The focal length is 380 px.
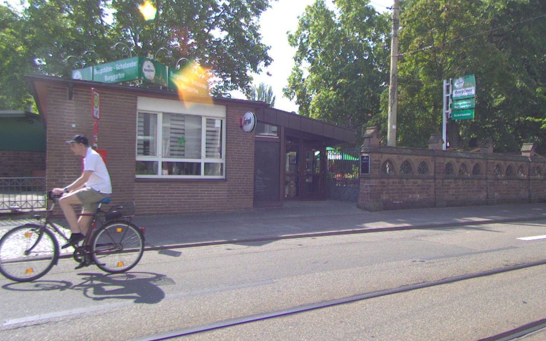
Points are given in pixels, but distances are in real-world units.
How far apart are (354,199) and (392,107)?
4044 millimetres

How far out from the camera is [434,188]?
49.5ft

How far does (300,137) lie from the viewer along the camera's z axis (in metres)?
15.1

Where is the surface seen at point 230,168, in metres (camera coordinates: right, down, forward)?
(-1.34, -0.05, 11.99)

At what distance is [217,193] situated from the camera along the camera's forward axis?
1176 centimetres

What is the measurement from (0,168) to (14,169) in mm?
627

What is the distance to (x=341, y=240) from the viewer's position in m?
8.27

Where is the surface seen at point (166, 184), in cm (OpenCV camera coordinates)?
(-310, 38, 1104)

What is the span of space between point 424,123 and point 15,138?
21411mm

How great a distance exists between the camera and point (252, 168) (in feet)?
41.8

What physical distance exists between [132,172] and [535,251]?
748 cm

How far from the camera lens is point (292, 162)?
16.0 metres

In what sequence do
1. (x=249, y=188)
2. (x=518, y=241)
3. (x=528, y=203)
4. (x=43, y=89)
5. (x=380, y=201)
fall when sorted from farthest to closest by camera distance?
1. (x=528, y=203)
2. (x=380, y=201)
3. (x=249, y=188)
4. (x=43, y=89)
5. (x=518, y=241)

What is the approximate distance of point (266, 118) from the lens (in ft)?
42.5

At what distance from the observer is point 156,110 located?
1108 cm

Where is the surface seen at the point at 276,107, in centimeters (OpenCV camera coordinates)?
(13, -209, 1297)

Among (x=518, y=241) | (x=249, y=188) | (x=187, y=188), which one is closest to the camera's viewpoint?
(x=518, y=241)

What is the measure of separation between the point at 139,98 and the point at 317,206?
21.7 ft

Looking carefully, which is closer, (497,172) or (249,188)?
(249,188)

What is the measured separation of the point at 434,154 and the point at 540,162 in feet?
27.6

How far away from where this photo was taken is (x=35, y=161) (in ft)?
69.6

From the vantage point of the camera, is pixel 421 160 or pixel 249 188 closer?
pixel 249 188
